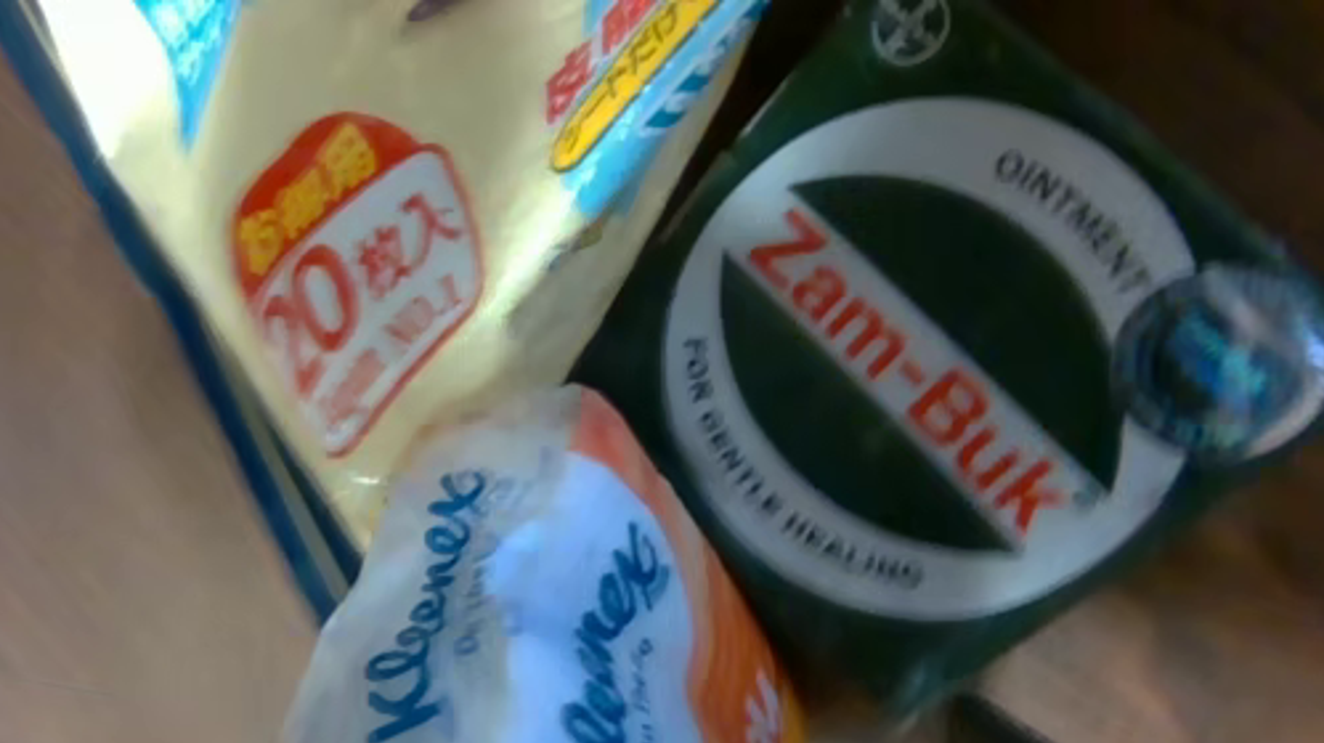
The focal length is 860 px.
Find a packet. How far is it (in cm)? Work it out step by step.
Location: (961, 346)
Edges: (763, 622), (1163, 151)
Size in the image = sqrt((1163 - 763)^2 + (622 - 151)^2) = 618 px
True size: about 6.5 cm
Distance = focal length * true size / size in the image = 860 * 6.5 / 618 = 9.0 cm
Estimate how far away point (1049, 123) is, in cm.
8.5
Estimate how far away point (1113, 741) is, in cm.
11.5
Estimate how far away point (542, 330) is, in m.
0.09
